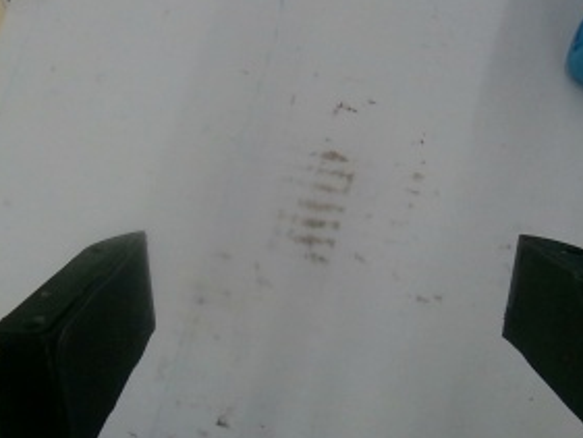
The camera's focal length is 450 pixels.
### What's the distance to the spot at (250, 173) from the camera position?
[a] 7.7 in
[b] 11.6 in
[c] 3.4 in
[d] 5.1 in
b

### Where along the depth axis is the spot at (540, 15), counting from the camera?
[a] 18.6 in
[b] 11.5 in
b

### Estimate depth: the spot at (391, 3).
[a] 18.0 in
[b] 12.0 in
b

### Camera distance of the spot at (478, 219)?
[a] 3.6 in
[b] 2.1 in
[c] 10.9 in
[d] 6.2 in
c

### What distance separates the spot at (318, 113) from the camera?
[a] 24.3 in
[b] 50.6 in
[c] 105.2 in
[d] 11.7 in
d

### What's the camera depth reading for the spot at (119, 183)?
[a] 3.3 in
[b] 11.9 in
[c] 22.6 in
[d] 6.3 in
b

